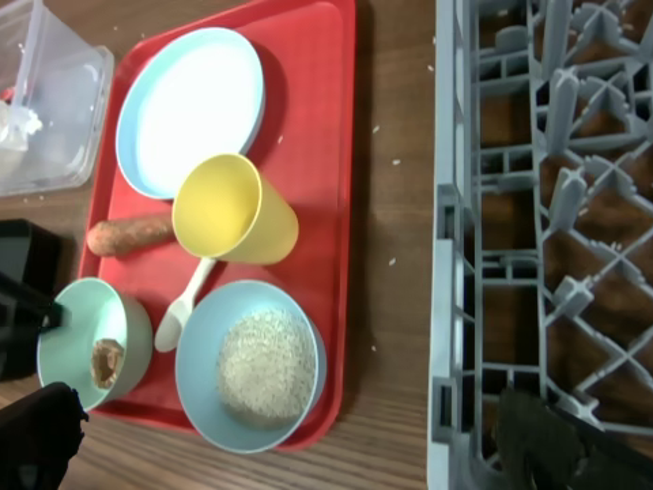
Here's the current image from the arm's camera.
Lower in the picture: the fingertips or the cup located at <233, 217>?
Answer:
the fingertips
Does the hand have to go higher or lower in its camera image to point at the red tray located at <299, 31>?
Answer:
up
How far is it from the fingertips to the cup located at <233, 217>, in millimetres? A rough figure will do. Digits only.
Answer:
272
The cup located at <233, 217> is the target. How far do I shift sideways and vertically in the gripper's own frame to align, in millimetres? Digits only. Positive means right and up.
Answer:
[-44, -57]
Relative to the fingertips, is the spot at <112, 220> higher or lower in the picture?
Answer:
higher
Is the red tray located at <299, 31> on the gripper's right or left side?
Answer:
right
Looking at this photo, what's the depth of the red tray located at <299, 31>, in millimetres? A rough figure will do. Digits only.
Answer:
419
